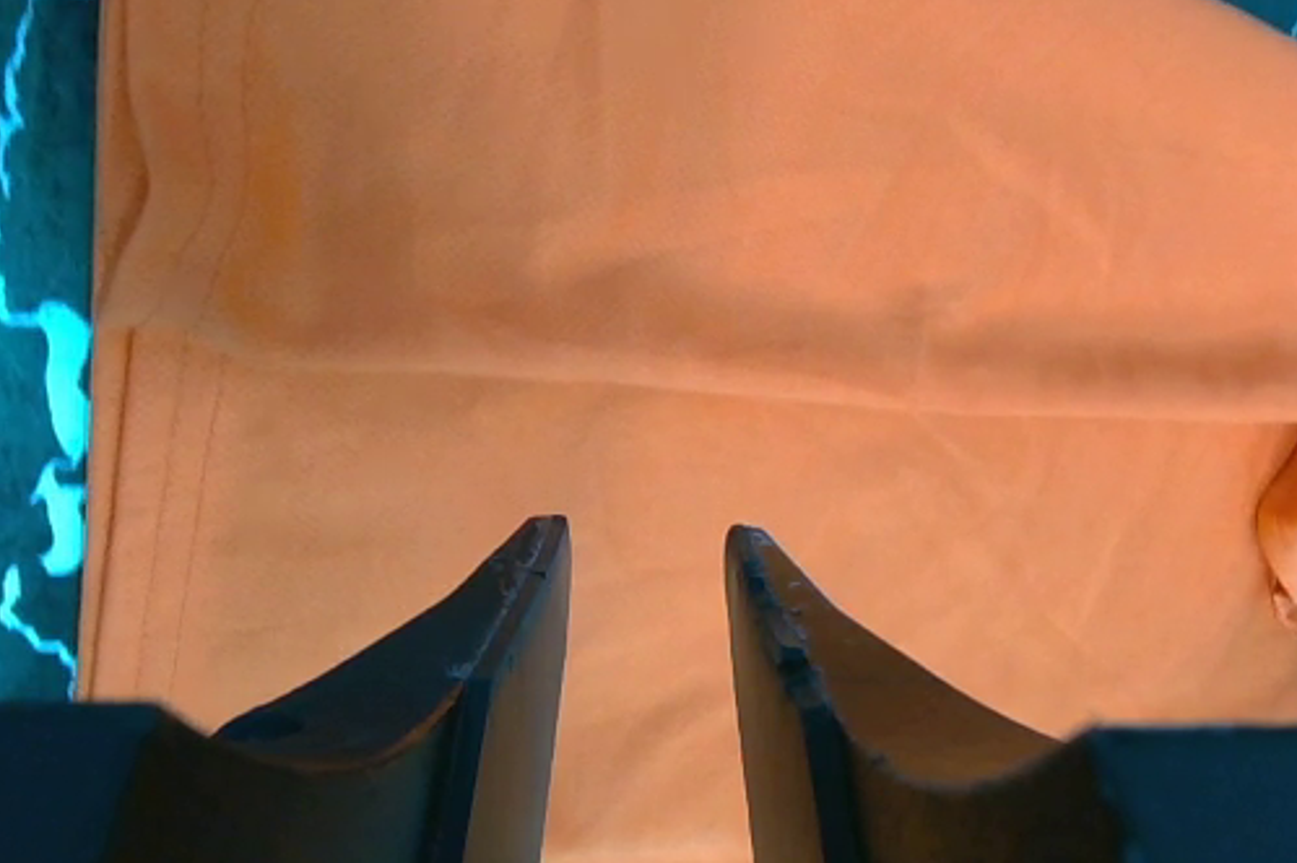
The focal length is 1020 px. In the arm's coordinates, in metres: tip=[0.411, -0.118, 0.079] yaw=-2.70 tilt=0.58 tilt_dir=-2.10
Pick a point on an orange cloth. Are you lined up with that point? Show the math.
Orange cloth: pixel (645, 159)
Where the gripper would land: (501, 364)
Gap right in the image ~ 0.031 m
Gap up in the image ~ 0.036 m
Image right, in the arm's axes = (cos(yaw), sin(yaw)) = (cos(-2.70), sin(-2.70)) = (-0.904, -0.427)
Image up, in the arm's axes = (-sin(yaw), cos(yaw)) = (0.427, -0.904)
Move = gap right * image right + gap up * image up = 0.031 * (-0.904, -0.427) + 0.036 * (0.427, -0.904) = (-0.013, -0.046) m
Goal = tip + move = (0.411, -0.118) + (-0.013, -0.046) = (0.398, -0.164) m
Length of the move = sqrt((-0.013)**2 + (-0.046)**2) = 0.048 m
Lined up (within 0.02 m)? 0.048 >= 0.02, so no
